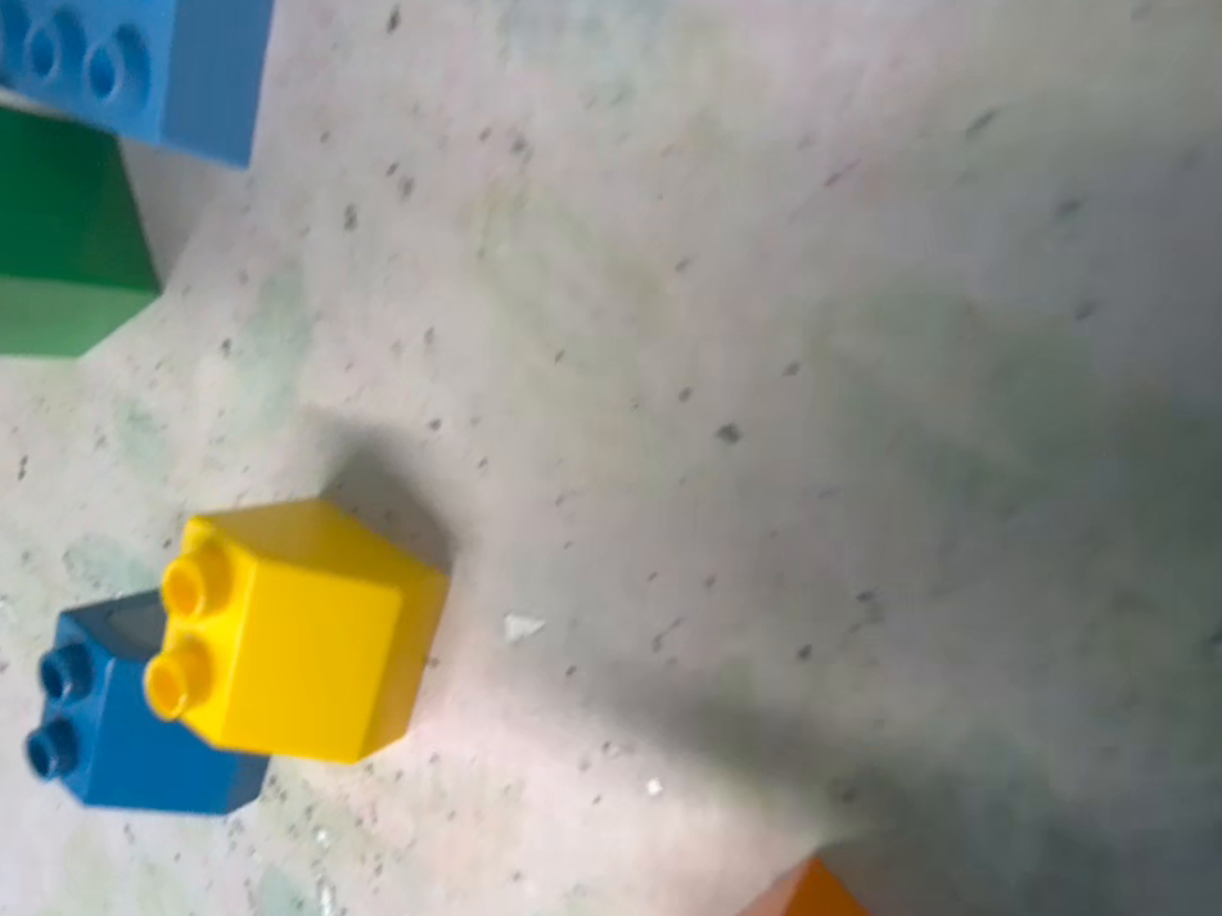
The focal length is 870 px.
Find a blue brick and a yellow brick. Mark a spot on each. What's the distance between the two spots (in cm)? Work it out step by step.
Blue brick: pixel (107, 3), depth ≈ 14.1 cm
Yellow brick: pixel (303, 608), depth ≈ 13.3 cm
Difference across the image ≈ 9.8 cm
Depth difference = 14.1 - 13.3 = 0.8 cm
Distance = sqrt(difference across the image^2 + depth difference^2) = sqrt(9.8^2 + 0.8^2) = 9.8 cm
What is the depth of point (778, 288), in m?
0.11
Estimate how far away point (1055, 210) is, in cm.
9.7
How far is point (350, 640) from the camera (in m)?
0.14
